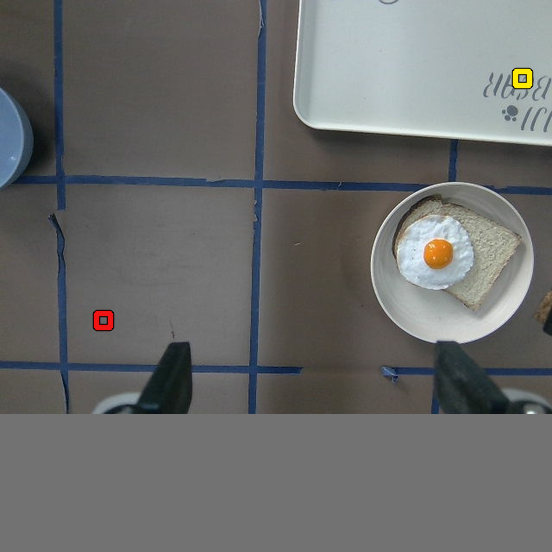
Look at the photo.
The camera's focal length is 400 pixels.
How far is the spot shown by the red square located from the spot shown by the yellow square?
60.0cm
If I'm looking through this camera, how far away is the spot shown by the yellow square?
48.9cm
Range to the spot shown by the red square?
50.4cm
